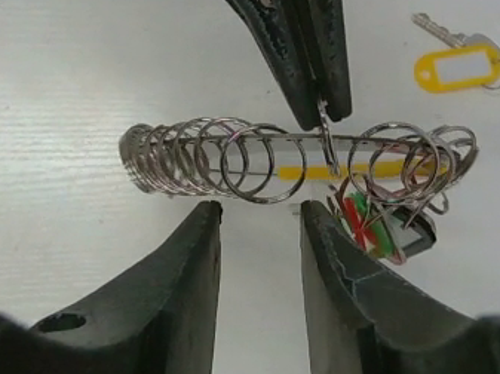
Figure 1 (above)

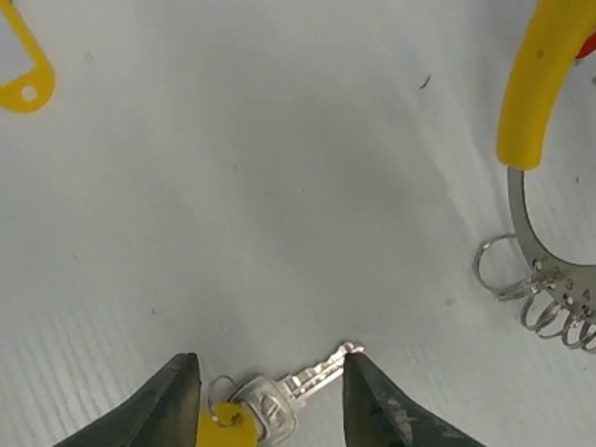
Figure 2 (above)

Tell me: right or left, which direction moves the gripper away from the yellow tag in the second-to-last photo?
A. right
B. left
B
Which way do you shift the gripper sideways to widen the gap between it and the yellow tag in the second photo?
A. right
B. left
A
